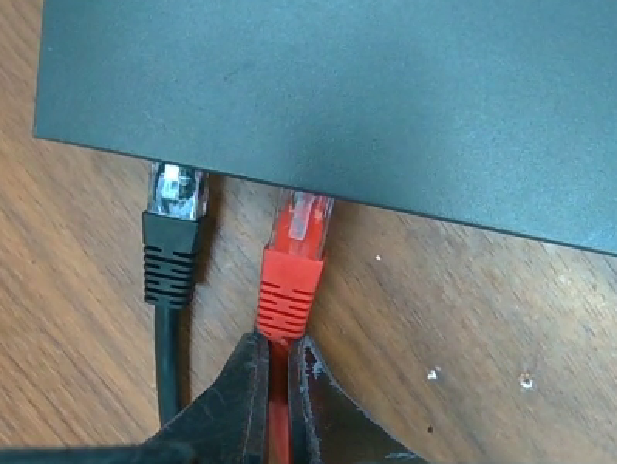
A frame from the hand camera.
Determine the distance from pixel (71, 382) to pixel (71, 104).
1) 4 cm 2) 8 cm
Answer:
2
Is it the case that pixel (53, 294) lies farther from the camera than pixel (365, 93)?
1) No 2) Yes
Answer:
2
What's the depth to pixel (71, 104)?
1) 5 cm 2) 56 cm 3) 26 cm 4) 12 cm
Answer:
4
